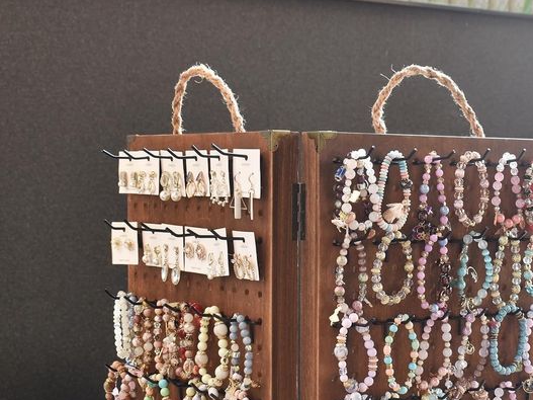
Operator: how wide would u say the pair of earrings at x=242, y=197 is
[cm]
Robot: Something like 1.6cm.
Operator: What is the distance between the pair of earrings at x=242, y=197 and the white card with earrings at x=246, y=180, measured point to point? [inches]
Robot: Approximately 0.7in.
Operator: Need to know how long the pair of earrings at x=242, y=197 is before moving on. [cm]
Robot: Somewhere around 4.0cm.
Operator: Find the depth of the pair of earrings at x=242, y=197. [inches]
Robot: About 53.5in from the camera.
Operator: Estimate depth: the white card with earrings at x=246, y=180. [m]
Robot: 1.346m or so.
